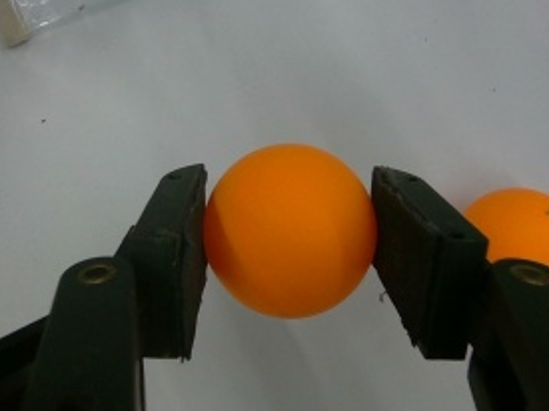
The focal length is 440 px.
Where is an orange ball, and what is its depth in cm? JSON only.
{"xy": [290, 222], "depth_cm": 7.8}
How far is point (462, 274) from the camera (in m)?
0.070
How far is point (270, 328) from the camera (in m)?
0.155
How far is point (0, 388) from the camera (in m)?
0.061
